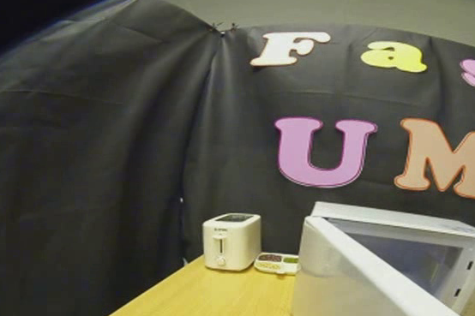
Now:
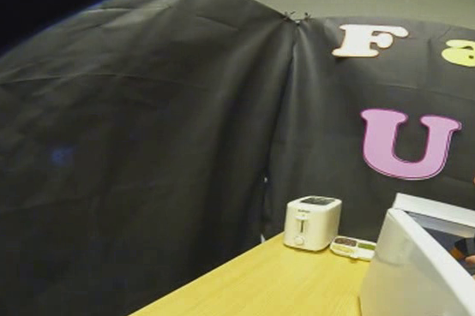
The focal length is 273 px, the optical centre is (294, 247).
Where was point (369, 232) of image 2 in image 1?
[291, 245]
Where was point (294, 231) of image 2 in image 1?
[214, 252]
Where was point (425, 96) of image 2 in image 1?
[340, 100]
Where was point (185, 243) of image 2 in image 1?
[103, 273]
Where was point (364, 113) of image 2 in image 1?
[278, 123]
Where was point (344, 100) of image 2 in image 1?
[258, 111]
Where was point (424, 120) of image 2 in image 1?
[340, 125]
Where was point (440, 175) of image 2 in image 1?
[358, 179]
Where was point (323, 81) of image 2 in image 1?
[238, 93]
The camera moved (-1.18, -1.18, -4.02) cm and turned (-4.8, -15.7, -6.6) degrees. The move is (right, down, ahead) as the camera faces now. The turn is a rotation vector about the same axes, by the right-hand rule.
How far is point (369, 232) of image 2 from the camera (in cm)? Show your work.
Same point in image 1: (291, 245)
Lens distortion: small
Without the rotation = (291, 245) rotated by (4.8, 15.7, 6.6) degrees = (369, 226)
Parallax in y = 226 - 232 = -6 px, too small to triangulate
Estimated depth: about 91.0 cm
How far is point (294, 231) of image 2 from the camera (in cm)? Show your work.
Same point in image 1: (214, 252)
Lens distortion: small
Without the rotation = (214, 252) rotated by (4.8, 15.7, 6.6) degrees = (292, 225)
Parallax in y = 225 - 231 = -6 px, too small to triangulate
Estimated depth: about 75.9 cm
